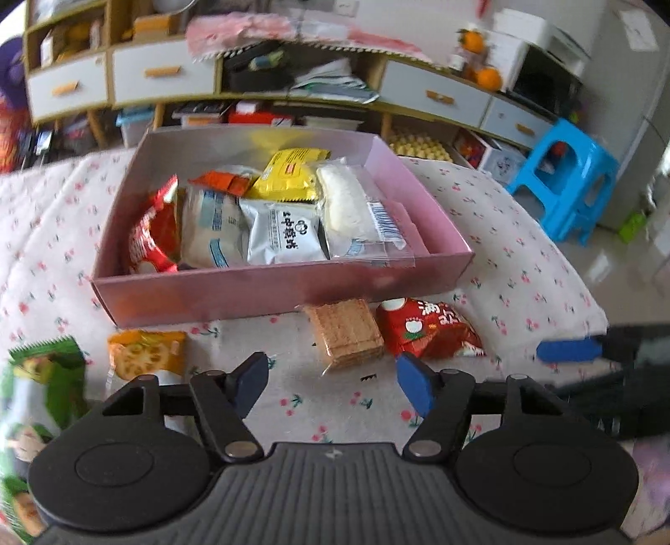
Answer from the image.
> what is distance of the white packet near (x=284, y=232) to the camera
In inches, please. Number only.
8.5
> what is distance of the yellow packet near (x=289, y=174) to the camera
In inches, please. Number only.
9.9
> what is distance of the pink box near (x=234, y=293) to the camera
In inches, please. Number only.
6.6
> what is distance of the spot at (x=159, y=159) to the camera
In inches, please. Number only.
10.2
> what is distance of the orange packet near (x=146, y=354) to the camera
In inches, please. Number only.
5.6
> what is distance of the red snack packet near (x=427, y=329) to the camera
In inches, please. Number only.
7.4
